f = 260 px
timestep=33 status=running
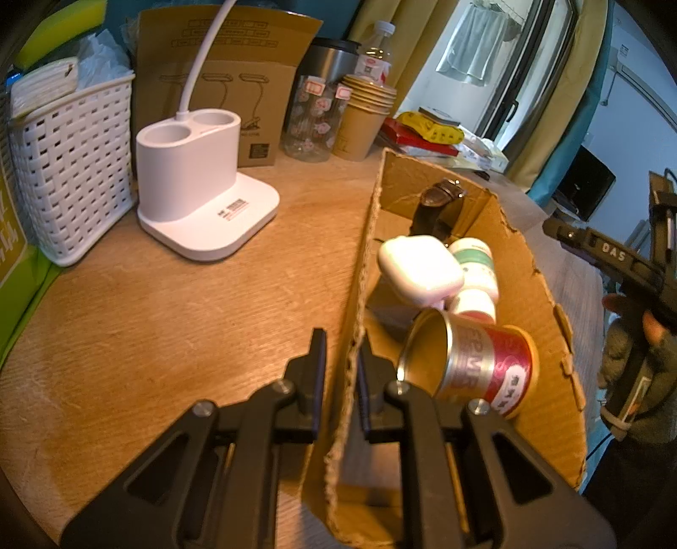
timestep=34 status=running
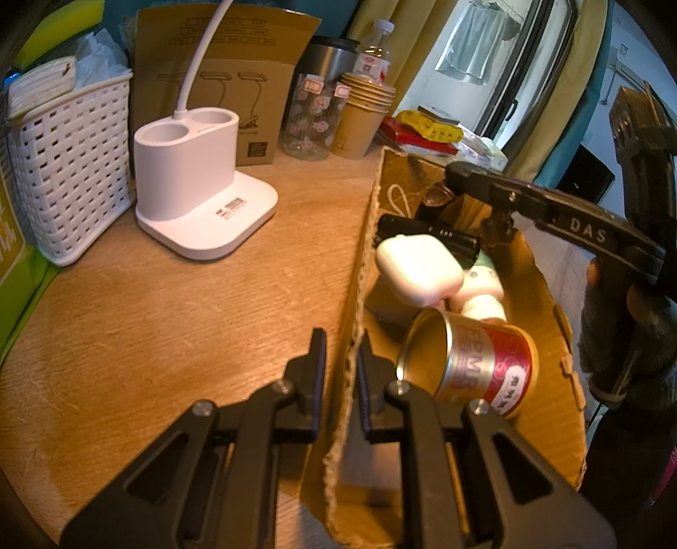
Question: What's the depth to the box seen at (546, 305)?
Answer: 125 mm or so.

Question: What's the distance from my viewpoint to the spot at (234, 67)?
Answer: Close to 165 mm.

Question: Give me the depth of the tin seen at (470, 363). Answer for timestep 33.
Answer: It's 94 mm away.

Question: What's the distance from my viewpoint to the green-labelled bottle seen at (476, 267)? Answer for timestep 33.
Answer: Depth: 165 mm.

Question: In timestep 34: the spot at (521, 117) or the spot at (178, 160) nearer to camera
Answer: The spot at (178, 160) is nearer the lens.

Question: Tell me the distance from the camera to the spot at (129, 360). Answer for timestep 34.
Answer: 100 mm.

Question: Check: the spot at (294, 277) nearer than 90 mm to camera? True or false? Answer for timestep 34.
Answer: false

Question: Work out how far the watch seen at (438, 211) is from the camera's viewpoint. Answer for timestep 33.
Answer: Approximately 185 mm.

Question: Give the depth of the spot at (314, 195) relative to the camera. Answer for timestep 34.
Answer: 250 mm or so.

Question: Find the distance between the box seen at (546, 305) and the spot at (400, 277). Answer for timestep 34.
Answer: Best guess: 103 mm.

